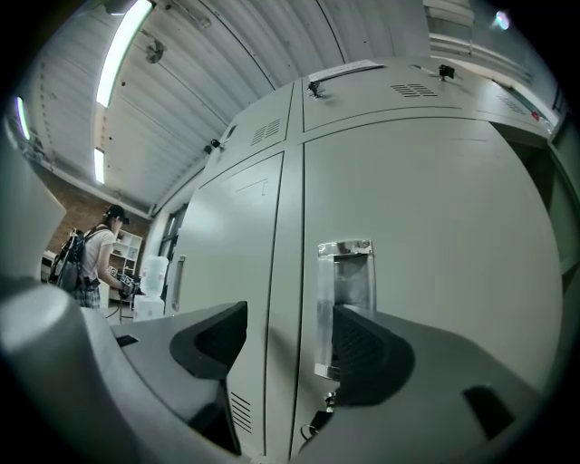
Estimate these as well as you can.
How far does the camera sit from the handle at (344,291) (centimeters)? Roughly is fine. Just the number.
9

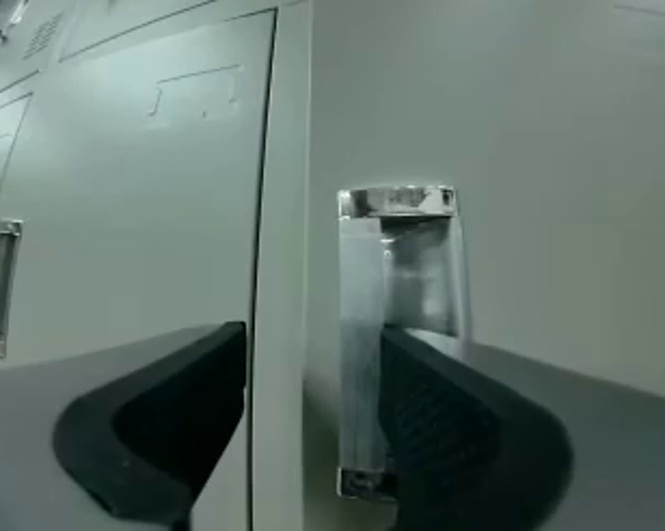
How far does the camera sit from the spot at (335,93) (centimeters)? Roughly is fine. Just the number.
16

